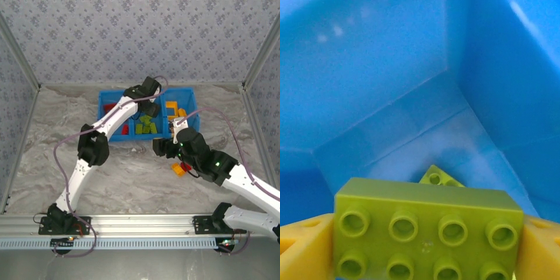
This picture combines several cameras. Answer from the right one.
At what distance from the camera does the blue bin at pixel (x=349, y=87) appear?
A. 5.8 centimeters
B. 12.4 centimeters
B.
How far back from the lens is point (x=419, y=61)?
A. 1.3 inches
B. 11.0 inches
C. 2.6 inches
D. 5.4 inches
D.
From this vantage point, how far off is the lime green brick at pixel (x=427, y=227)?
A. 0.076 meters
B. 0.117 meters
A.
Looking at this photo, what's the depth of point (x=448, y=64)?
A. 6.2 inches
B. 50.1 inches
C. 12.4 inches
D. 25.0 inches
A.
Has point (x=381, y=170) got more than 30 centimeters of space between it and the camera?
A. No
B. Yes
A.
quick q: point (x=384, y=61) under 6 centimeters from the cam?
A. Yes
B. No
B.
